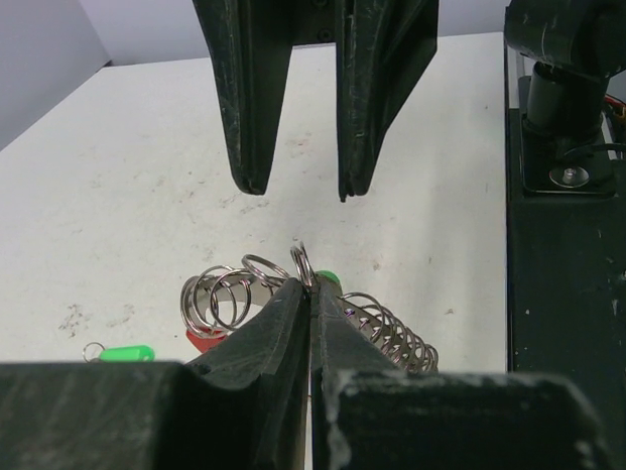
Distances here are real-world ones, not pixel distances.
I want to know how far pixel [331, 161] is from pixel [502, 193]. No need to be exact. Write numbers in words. Seven inches
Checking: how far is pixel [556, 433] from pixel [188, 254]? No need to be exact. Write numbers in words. Sixteen inches
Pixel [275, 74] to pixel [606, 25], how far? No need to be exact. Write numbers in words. Eleven inches
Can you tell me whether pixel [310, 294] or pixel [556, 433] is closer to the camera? Pixel [556, 433]
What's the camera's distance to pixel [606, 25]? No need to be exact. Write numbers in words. Twelve inches
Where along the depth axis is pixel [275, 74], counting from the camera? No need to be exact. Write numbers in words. Six inches
